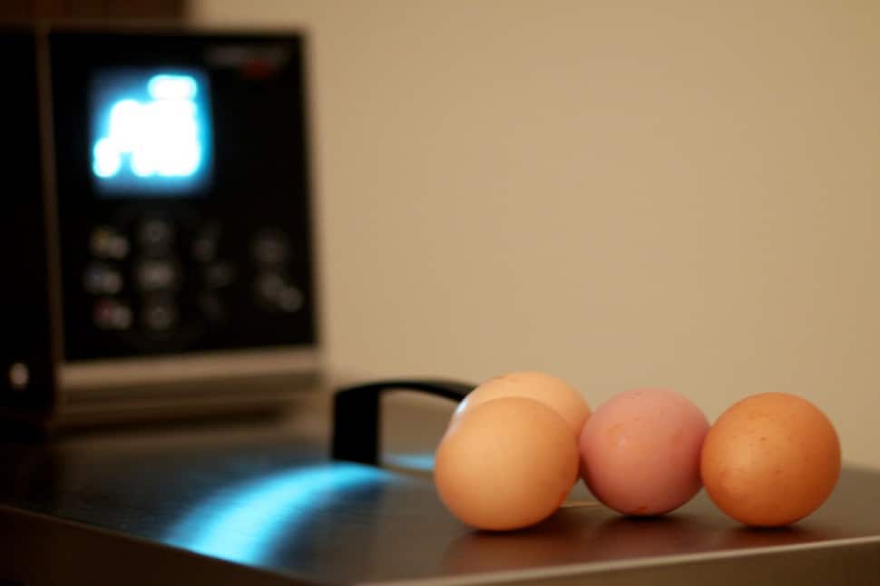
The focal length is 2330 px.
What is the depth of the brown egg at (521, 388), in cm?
78.8
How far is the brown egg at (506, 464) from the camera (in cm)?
72.3
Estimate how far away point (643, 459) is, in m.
0.744
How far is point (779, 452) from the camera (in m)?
0.719
